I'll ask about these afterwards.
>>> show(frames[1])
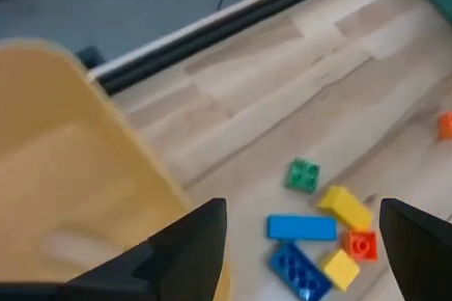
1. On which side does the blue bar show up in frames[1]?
right
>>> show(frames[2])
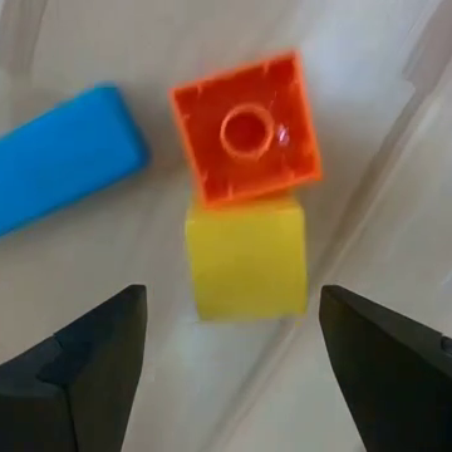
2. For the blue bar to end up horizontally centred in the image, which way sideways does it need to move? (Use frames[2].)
right
